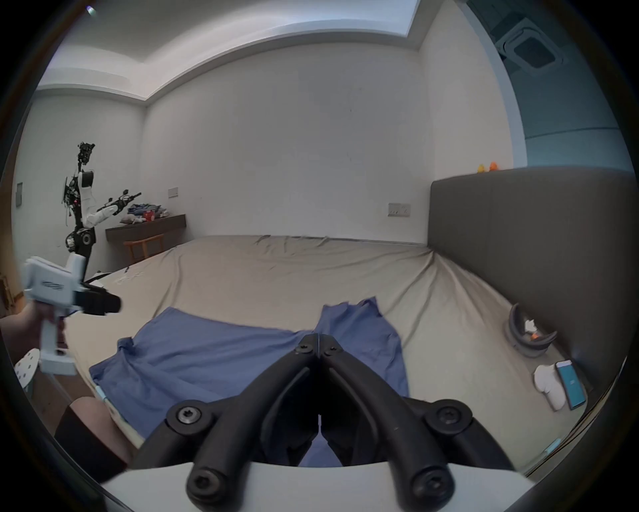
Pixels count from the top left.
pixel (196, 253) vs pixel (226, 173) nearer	pixel (196, 253)
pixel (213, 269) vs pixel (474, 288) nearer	pixel (474, 288)
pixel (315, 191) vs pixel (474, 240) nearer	pixel (474, 240)
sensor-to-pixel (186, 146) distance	138.8 centimetres
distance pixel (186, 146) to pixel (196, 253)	126.3 centimetres
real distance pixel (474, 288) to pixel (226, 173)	186.3 centimetres
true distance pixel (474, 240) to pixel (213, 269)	124.2 centimetres
